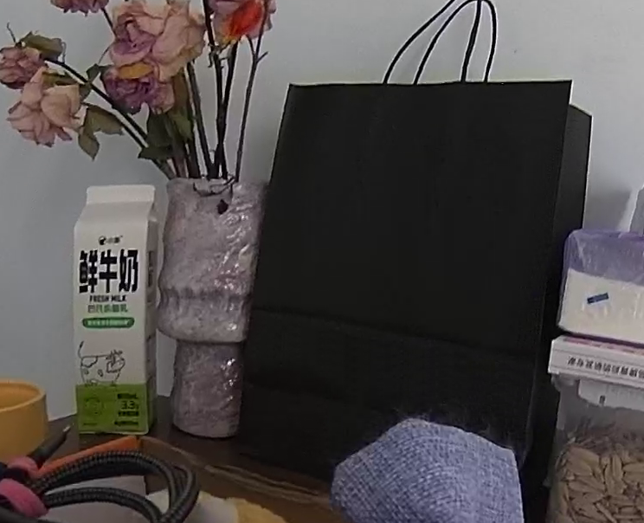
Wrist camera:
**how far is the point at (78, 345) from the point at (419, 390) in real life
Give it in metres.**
About 0.324 metres

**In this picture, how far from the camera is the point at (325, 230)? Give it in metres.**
About 0.527 metres

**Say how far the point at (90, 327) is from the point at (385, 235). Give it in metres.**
About 0.287 metres

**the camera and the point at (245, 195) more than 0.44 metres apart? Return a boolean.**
True

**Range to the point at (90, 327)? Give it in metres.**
About 0.578 metres

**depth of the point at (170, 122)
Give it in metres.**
About 0.577 metres

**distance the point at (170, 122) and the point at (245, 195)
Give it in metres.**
About 0.103 metres

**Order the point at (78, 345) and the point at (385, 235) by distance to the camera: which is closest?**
The point at (385, 235)

